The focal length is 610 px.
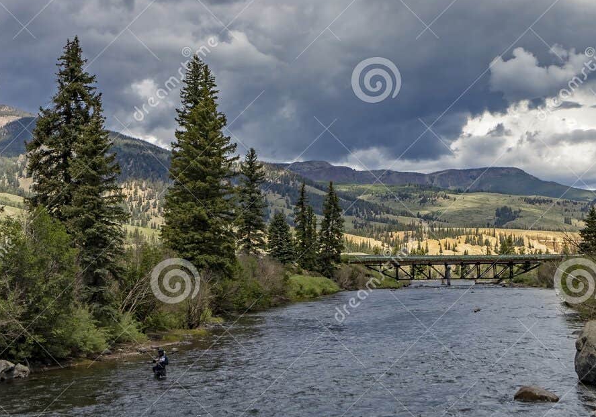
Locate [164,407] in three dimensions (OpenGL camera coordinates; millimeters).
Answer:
(-4682, -6963, -21467)

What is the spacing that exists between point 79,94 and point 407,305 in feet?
140

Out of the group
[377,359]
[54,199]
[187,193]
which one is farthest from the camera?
[187,193]

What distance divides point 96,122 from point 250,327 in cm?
1877

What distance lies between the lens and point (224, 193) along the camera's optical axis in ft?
167

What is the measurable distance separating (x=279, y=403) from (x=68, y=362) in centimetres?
1351

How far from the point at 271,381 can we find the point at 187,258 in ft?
72.2

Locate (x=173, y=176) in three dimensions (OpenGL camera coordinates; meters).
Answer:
(-10.24, 2.60, -49.90)

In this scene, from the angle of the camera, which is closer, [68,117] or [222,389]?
[222,389]

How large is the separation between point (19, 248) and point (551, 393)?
77.7 feet

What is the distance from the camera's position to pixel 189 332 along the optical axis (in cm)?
4118

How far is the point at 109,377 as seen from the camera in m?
27.0

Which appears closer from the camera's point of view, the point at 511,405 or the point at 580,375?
the point at 511,405

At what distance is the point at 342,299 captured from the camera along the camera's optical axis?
79.7 m

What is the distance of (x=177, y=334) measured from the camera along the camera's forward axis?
130ft

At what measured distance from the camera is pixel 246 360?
101 ft

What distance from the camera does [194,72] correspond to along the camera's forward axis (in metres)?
57.9

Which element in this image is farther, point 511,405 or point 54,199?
point 54,199

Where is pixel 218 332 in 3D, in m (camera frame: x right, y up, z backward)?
(-5.65, -8.65, -42.97)

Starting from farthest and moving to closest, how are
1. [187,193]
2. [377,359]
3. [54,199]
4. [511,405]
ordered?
[187,193]
[54,199]
[377,359]
[511,405]

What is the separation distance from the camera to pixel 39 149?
40.7m

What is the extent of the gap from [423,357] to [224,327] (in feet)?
58.7

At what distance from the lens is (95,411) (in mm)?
20835
